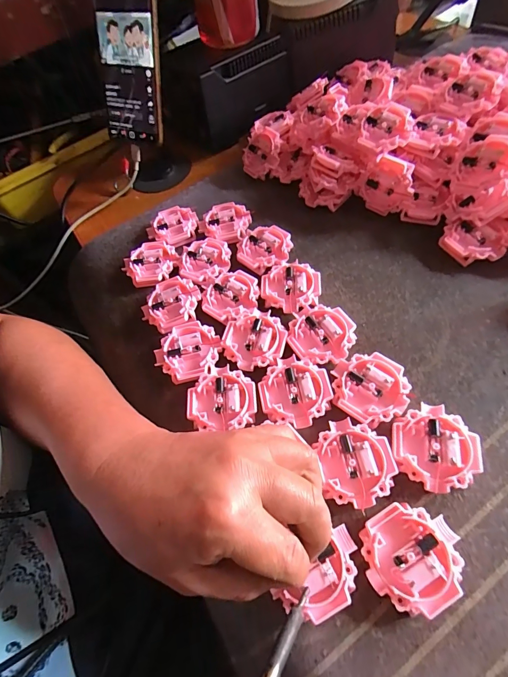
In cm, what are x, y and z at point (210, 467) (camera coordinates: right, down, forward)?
(-2.2, 6.4, 17.1)

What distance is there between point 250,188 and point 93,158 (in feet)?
0.856

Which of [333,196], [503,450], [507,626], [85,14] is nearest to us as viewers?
[507,626]

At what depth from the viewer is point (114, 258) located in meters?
0.375

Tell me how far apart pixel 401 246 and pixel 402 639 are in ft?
0.981

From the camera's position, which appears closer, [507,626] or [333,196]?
[507,626]

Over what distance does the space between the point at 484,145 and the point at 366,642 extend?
0.386 m

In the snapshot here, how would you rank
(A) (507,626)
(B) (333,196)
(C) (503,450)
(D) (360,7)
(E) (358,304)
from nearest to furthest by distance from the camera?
1. (A) (507,626)
2. (C) (503,450)
3. (E) (358,304)
4. (B) (333,196)
5. (D) (360,7)

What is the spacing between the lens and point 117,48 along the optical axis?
0.355 metres

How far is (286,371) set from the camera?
266 millimetres

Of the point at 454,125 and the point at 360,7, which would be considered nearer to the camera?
the point at 454,125

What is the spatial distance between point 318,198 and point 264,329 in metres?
0.169

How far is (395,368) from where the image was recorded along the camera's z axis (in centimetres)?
25.6

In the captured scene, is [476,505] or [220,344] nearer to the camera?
[476,505]

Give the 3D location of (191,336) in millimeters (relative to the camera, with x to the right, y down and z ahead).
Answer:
(-53, -2, 293)

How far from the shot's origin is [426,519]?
0.675 feet

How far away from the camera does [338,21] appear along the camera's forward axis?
1.493ft

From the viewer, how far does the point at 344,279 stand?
12.68 inches

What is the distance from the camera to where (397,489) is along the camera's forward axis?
227mm

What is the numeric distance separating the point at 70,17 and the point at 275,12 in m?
0.260

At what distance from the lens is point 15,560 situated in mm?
239

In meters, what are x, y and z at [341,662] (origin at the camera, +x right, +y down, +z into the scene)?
(0.048, 0.178, 0.190)

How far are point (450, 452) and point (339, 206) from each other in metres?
0.265
